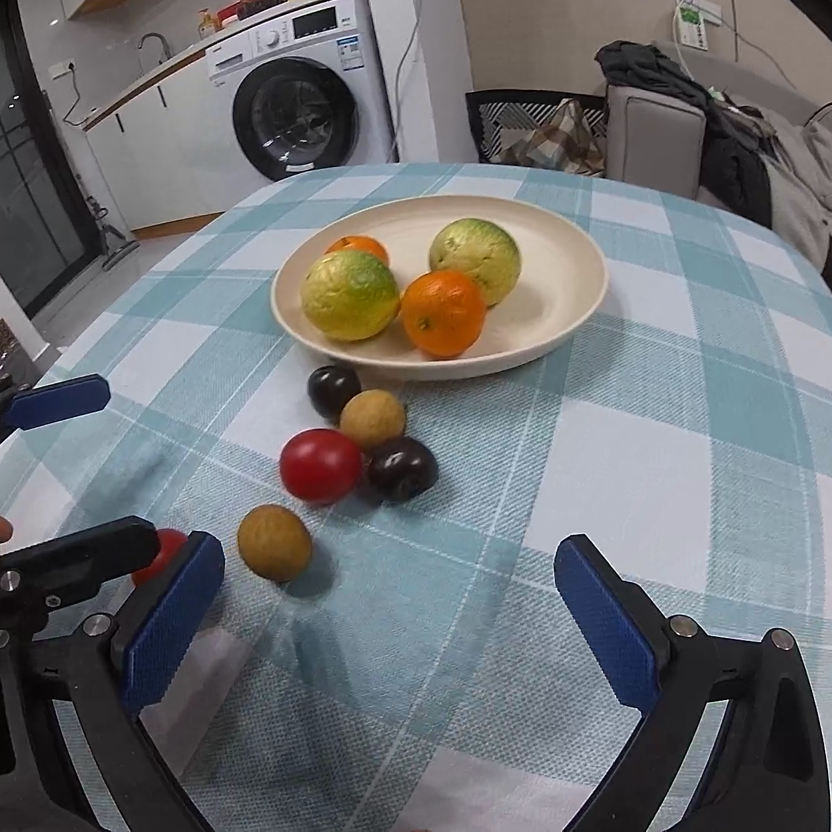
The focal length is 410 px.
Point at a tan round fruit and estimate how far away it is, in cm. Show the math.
Pixel: (274, 544)
Edge pixels: (246, 515), (302, 571)
Size in the image = sqrt((302 - 246)^2 + (571 - 515)^2) = 79 px
Physical size ≈ 2.9 cm
Distance = focal length * physical size / size in the image = 410 * 2.9 / 79 = 15.1 cm
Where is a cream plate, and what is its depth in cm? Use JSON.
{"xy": [559, 292], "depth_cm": 23.1}
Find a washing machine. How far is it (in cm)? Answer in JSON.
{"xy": [300, 96], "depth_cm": 119.0}
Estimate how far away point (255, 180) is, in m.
1.548
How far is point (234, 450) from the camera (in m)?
0.203
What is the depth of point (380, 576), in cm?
15.0
